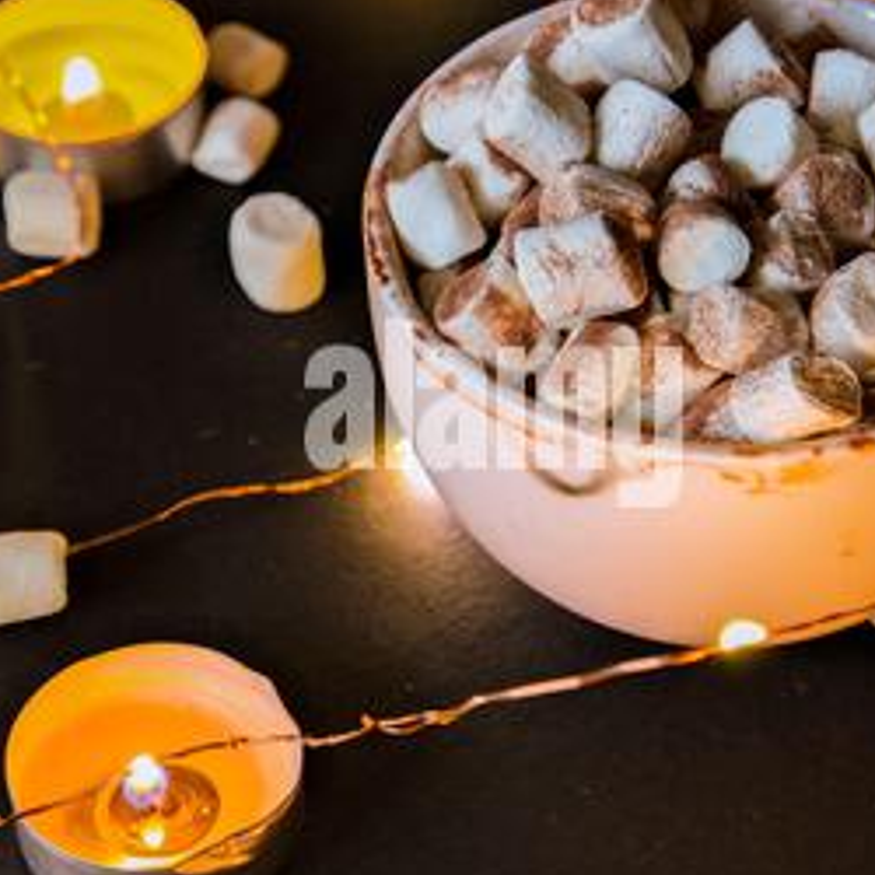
[INFO] depth to the marshmallow at (x=579, y=271): 0.47 meters
[INFO] the white marshmallow at (x=537, y=120) camera range: 0.49 meters
[INFO] estimated 3D distance, the tea light candle at (x=148, y=789) to the white marshmallow at (x=537, y=120): 0.10 meters
[INFO] depth of the tea light candle at (x=148, y=789): 0.48 meters
